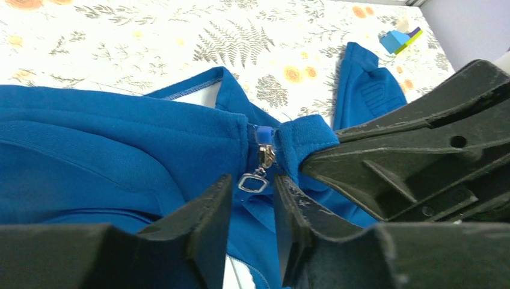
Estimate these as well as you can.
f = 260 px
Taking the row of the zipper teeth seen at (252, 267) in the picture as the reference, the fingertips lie above it.
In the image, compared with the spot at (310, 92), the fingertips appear lower.
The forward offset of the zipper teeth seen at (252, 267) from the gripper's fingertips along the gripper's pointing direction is 5 millimeters.
